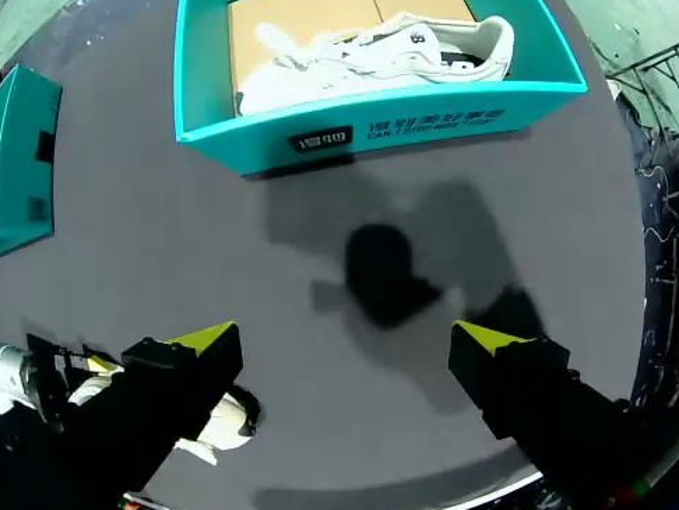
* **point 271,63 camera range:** 24.8 centimetres
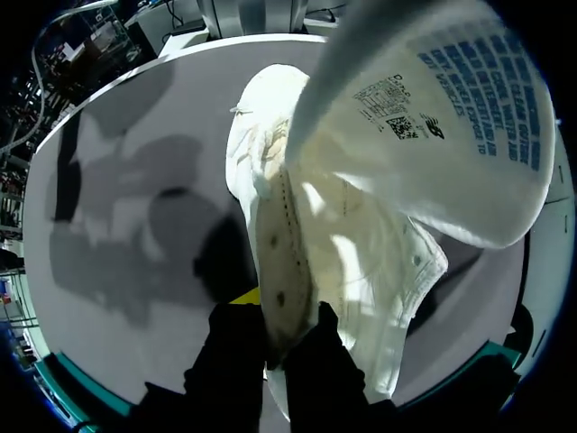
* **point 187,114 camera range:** 17.9 centimetres
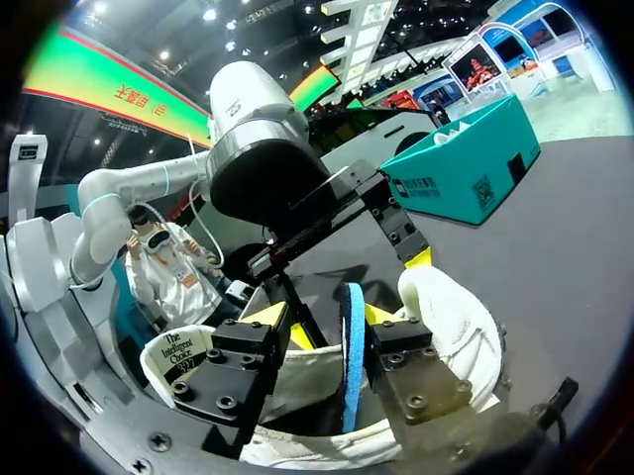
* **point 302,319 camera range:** 15.2 centimetres
